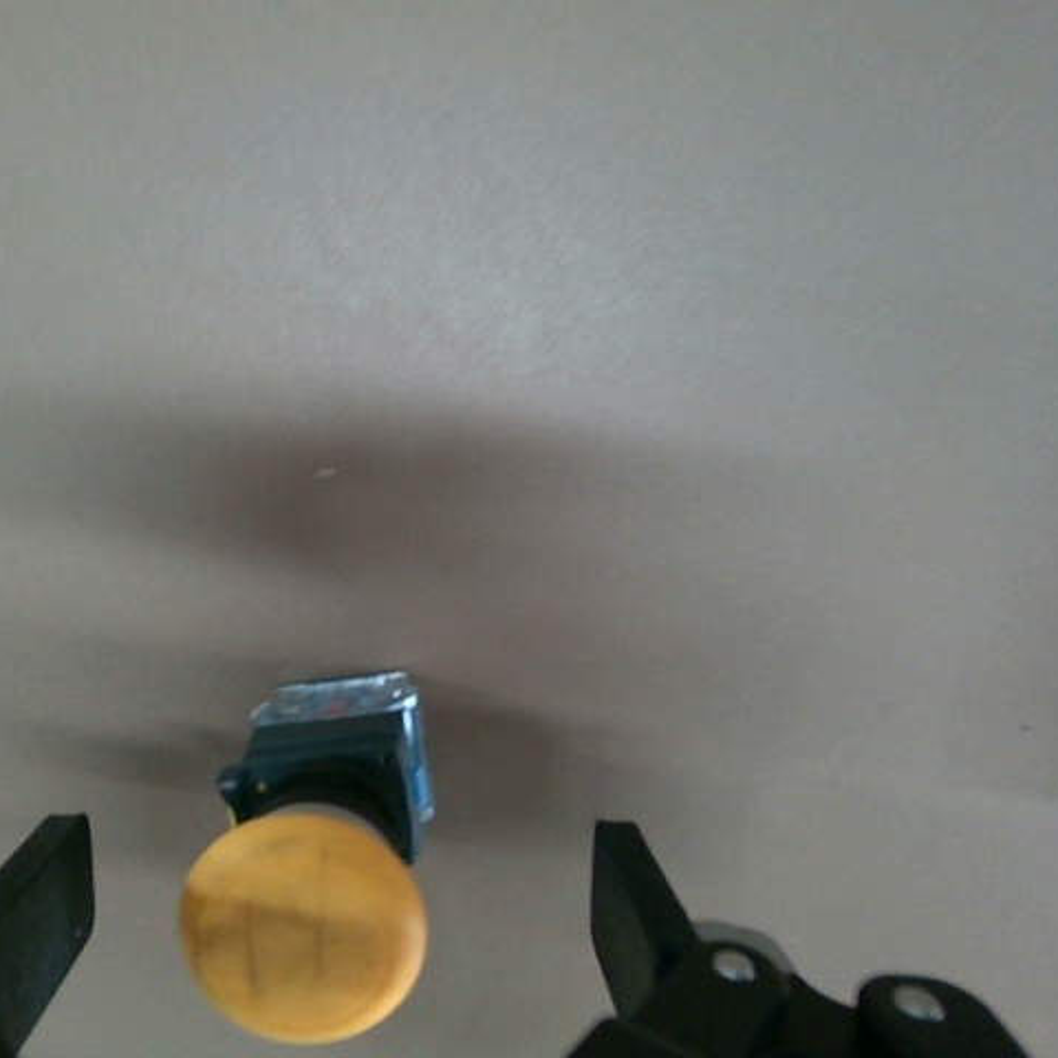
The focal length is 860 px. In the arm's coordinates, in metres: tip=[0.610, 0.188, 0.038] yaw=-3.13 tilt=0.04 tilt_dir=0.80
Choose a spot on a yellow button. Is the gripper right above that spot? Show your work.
Yellow button: pixel (300, 904)
Going straight down, the gripper lands at: (350, 842)
Gap right in the image ~ -0.004 m
Gap up in the image ~ 0.010 m (as if seen from straight overhead; perspective puts the point's pixel below the landing spot)
Image right, in the arm's axes = (cos(yaw), sin(yaw)) = (cos(-3.13), sin(-3.13)) = (-1.000, -0.012)
Image up, in the arm's axes = (-sin(yaw), cos(yaw)) = (0.012, -1.000)
Move = gap right * image right + gap up * image up = -0.004 * (-1.000, -0.012) + 0.010 * (0.012, -1.000) = (0.004, -0.010) m
Target = tip + move = (0.610, 0.188) + (0.004, -0.010) = (0.614, 0.178) m
Length of the move = sqrt(0.004**2 + (-0.010)**2) = 0.011 m
Lined up (within 0.02 m)? 0.011 < 0.02, so yes
